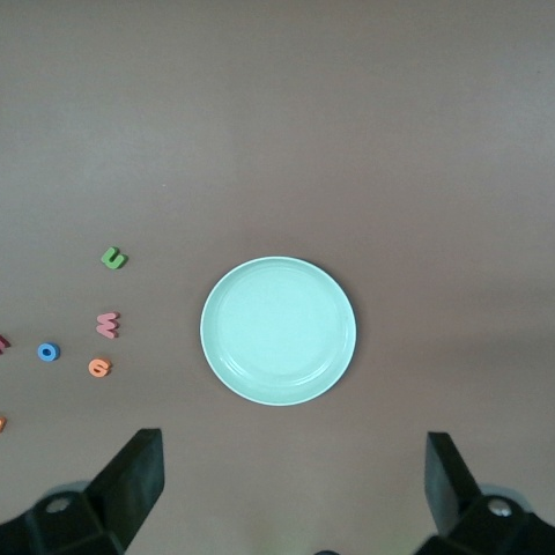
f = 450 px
**Looking down the gripper's axis, how far ahead of the tips is the blue plate seen at [276, 328], in centimeters?**
42.6 centimeters

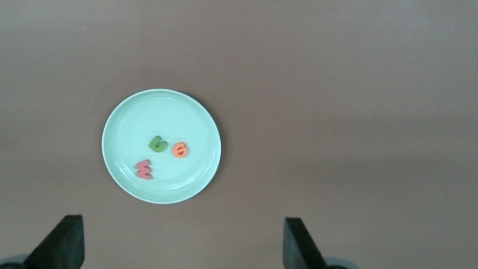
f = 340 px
**Looking down the gripper's axis, how far ahead of the tips is the blue plate seen at [168, 115], in centimeters?**
41.4 centimeters

